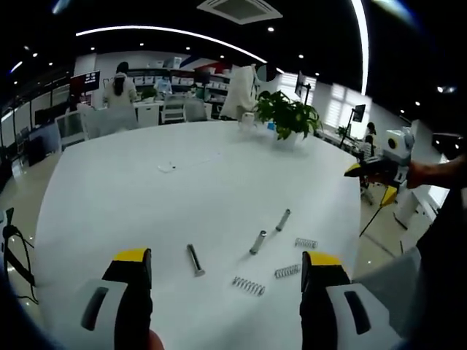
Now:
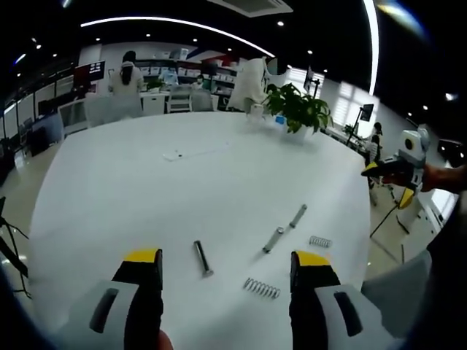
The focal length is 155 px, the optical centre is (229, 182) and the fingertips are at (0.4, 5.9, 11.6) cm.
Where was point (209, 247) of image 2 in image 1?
[201, 249]
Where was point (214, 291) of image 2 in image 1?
[205, 289]
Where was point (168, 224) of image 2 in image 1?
[162, 231]
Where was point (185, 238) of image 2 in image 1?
[178, 242]
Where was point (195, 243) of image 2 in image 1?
[188, 246]
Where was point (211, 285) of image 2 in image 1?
[203, 284]
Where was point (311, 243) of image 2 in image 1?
[297, 244]
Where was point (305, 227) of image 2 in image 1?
[291, 230]
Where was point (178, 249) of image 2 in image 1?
[171, 252]
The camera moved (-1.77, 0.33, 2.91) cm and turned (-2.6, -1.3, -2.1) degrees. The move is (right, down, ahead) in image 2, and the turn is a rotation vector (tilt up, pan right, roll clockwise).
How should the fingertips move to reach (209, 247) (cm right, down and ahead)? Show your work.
In image 1: (201, 249)
Lens distortion: small
Corrected for the turn = (201, 249) rotated by (2.6, 1.3, 2.1) degrees = (203, 240)
Disparity in y = 240 - 247 = -7 px, too small to triangulate
Depth by eye ≈ 23.1 cm
Right of the camera ≈ -3.1 cm
Down from the camera ≈ 10.4 cm
From the fingertips = (right, down, depth) - fingertips = (-3.1, 10.4, 23.1) - (0.4, 5.9, 11.6) = (-3.5, 4.5, 11.5) cm
Would the fingertips close on that exact spot? no
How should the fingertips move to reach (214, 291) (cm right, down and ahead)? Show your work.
In image 1: (205, 289)
Lens distortion: large, but it has little effect on this depth
Corrected for the turn = (205, 289) rotated by (2.6, 1.3, 2.1) degrees = (206, 278)
Disparity in y = 278 - 291 = -13 px
Pixels from centre = 278 - 182 = 96 px
Depth = (focal length * move down - pixels from centre * move ahead) / disparity = (155 * 0.33 - 96 * 2.91) / (-13) = (51.15 - 279.36) / (-13) = -228.21 / (-13) = 17.6 cm
Right of the camera ≈ -2.0 cm
Down from the camera ≈ 15.2 cm
From the fingertips = (right, down, depth) - fingertips = (-2.0, 15.2, 17.6) - (0.4, 5.9, 11.6) = (-2.4, 9.3, 6.0) cm
Would the fingertips close on that exact spot? no
